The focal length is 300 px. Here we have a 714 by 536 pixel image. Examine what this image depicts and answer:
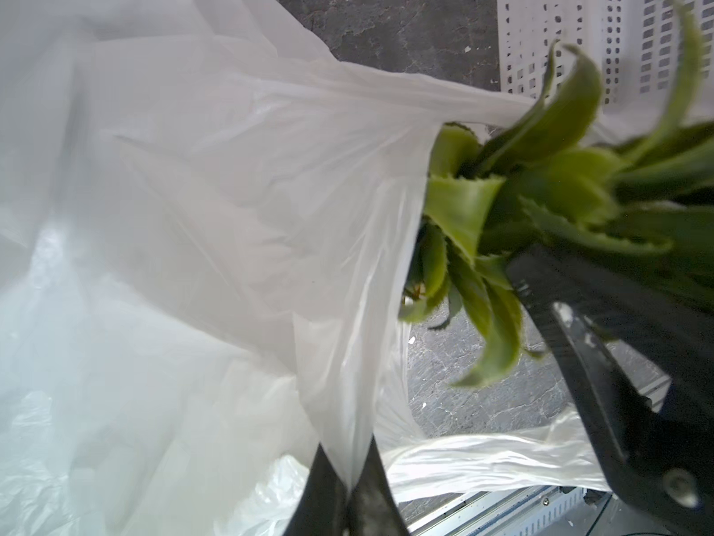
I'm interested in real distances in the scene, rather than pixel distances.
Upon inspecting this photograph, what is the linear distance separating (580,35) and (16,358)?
528mm

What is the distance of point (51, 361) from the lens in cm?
18.3

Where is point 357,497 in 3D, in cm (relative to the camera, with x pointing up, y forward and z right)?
(-4.8, 6.8, 0.0)

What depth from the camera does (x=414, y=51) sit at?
0.803 feet

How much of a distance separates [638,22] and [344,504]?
0.50 meters

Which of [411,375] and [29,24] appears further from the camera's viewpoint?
[411,375]

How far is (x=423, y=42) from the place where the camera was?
24.6cm

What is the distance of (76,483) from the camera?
20.0 cm

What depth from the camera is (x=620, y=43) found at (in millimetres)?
330

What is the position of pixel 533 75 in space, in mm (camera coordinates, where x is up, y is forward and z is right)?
(174, 287, 169)

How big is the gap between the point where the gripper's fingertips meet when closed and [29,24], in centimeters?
24.9

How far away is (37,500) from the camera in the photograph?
19.1 centimetres

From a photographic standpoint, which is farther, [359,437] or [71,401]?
[71,401]

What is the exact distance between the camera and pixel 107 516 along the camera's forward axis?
0.685 feet

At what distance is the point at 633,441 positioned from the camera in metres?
0.09

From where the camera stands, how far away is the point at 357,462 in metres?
0.07

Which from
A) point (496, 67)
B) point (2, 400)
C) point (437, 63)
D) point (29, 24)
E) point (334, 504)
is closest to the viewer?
point (334, 504)

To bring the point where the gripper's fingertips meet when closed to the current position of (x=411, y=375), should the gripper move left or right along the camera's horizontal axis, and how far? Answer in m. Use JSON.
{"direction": "right", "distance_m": 0.057}

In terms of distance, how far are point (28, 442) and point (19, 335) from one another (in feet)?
0.21

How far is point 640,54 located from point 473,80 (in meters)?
0.22

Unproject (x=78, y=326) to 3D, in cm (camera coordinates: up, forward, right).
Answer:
(-3.5, 18.6, -17.8)

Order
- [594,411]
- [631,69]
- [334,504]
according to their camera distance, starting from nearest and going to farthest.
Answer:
[334,504]
[594,411]
[631,69]

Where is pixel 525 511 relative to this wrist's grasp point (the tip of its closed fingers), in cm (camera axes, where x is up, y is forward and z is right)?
(-25.8, 32.4, 22.8)

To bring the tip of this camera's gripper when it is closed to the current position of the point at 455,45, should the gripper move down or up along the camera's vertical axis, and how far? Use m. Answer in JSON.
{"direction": "up", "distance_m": 0.230}

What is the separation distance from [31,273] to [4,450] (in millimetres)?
103

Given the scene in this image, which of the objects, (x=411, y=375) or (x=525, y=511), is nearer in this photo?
(x=411, y=375)

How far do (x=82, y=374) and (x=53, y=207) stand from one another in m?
0.10
